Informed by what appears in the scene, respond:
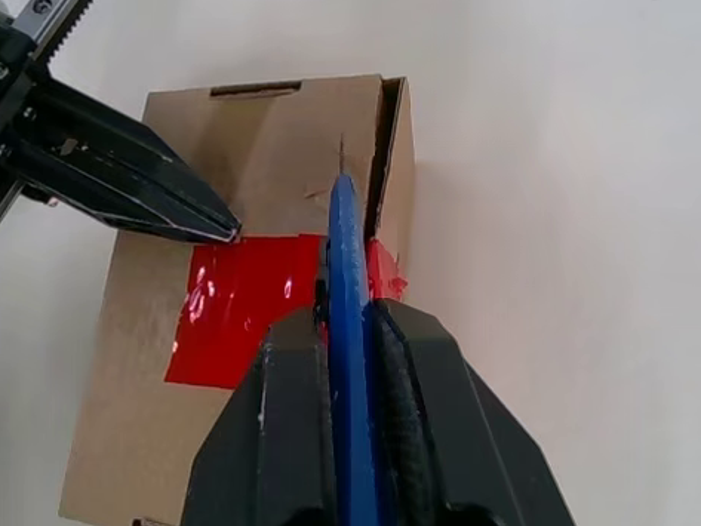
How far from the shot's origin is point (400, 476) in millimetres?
66

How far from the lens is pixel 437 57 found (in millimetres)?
251

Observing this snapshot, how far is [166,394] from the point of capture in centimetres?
16.4

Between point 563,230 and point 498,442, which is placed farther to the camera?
point 563,230

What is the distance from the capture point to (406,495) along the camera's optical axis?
6.4 cm

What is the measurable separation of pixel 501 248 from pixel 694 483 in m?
0.096

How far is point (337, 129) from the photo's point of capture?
0.174 m

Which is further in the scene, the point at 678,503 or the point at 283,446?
the point at 678,503

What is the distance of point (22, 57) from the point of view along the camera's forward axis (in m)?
0.160

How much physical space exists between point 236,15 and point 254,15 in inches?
0.40

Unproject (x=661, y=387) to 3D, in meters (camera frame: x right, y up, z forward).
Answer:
(0.100, -0.040, 0.192)

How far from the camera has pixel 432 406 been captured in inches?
2.61

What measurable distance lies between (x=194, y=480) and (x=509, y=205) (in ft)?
0.603

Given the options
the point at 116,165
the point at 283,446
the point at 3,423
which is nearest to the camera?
the point at 283,446

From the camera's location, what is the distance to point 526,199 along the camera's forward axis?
0.221m

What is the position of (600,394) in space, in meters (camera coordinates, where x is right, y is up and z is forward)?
(0.082, -0.044, 0.196)

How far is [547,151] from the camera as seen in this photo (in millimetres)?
225

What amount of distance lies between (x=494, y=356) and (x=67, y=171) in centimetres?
15.0

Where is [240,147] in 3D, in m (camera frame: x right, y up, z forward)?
(-0.034, 0.036, 0.181)

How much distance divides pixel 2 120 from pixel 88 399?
8.5 centimetres

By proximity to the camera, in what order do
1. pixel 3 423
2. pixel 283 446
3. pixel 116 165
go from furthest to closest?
1. pixel 3 423
2. pixel 116 165
3. pixel 283 446

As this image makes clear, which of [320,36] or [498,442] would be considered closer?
[498,442]
